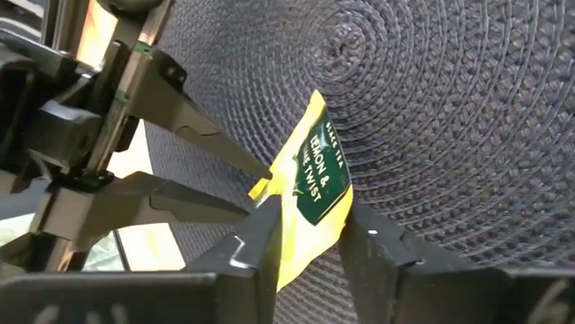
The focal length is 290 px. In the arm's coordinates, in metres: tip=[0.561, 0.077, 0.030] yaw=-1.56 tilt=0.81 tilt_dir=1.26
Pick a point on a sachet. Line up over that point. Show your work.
Sachet: pixel (314, 180)
Where the gripper would land: (313, 209)
Error right in the image ≈ 0.001 m
Error up in the image ≈ 0.011 m
Image right, in the arm's axes = (cos(yaw), sin(yaw)) = (cos(-1.56), sin(-1.56)) = (0.011, -1.000)
Image up, in the arm's axes = (-sin(yaw), cos(yaw)) = (1.000, 0.011)
Move = error right * image right + error up * image up = 0.001 * (0.011, -1.000) + 0.011 * (1.000, 0.011) = (0.011, -0.001) m
Target = tip + move = (0.561, 0.077) + (0.011, -0.001) = (0.572, 0.076) m
Distance to move = sqrt(0.011^2 + (-0.001)^2) = 0.011 m
Lined up before the move (within 0.02 m)? 0.011 < 0.02, so yes
